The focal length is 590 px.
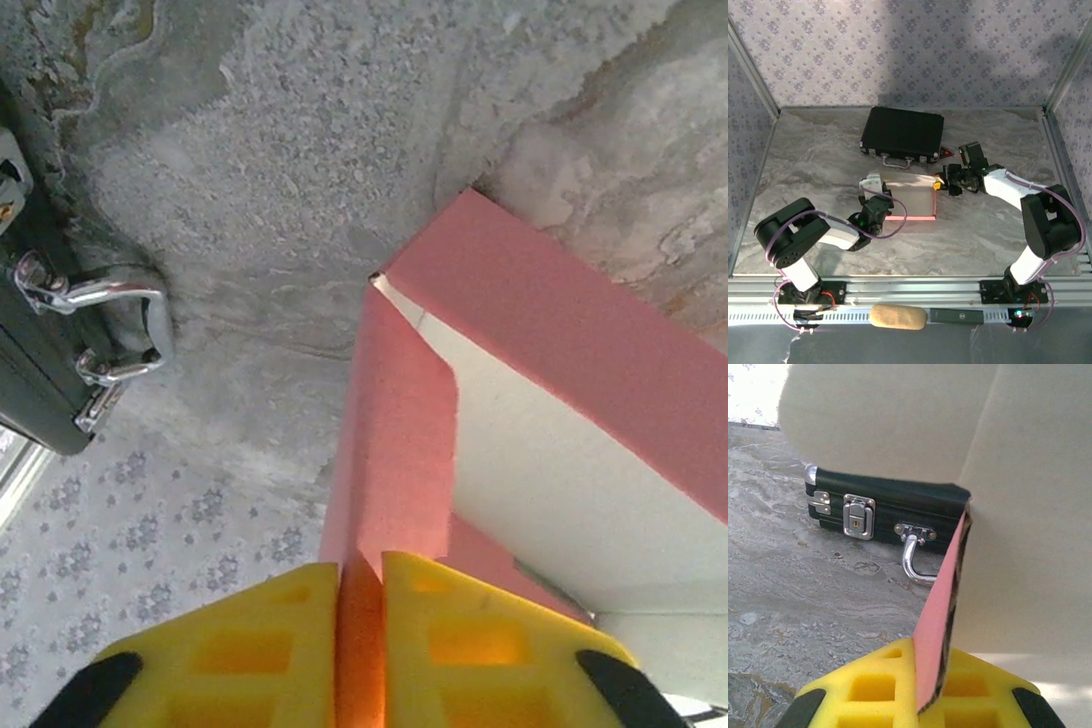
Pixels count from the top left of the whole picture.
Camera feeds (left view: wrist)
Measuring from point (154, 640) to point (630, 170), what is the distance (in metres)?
0.098

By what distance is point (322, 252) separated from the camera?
0.160 metres

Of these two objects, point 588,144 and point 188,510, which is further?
point 188,510

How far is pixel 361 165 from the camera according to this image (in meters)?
0.123

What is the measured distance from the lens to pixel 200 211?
0.168 metres

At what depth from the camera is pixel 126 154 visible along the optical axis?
158mm

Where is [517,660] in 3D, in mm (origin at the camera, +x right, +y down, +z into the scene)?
(18, 34, 68)

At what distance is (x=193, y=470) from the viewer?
76.0 centimetres

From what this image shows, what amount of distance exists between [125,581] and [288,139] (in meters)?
0.736

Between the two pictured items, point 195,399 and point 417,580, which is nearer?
point 417,580

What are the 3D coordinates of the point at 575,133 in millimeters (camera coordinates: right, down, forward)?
(34, -37, 96)

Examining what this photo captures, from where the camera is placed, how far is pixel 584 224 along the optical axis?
0.367 feet

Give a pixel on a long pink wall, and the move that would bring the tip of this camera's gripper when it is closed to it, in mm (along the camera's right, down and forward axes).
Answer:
(624, 380), offset (54, -32, 28)

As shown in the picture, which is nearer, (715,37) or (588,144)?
(715,37)

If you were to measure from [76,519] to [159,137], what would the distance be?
733 mm

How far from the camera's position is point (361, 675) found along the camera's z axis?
82 mm

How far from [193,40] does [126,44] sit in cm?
1.9

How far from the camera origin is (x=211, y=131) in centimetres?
13.4
